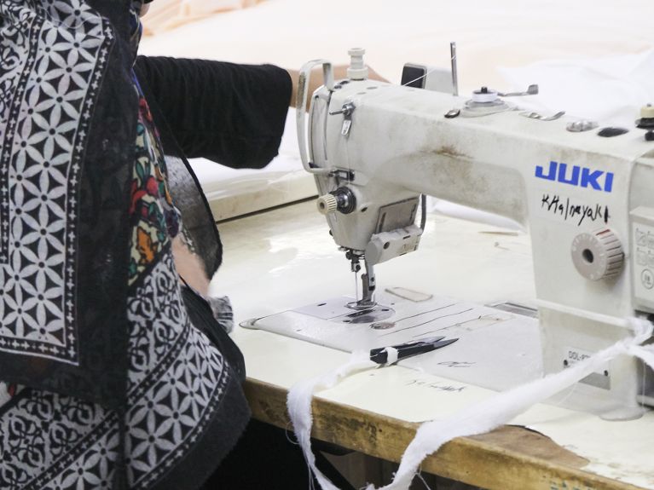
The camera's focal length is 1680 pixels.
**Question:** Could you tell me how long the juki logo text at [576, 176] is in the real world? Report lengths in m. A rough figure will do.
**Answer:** Looks like 0.08 m.

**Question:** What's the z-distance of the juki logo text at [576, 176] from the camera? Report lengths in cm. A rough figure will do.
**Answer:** Looks like 171 cm.

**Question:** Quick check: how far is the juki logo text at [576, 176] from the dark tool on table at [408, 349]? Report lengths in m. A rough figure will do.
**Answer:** Looks like 0.32 m.

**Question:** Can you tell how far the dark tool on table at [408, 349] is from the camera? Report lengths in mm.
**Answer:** Its depth is about 1909 mm.

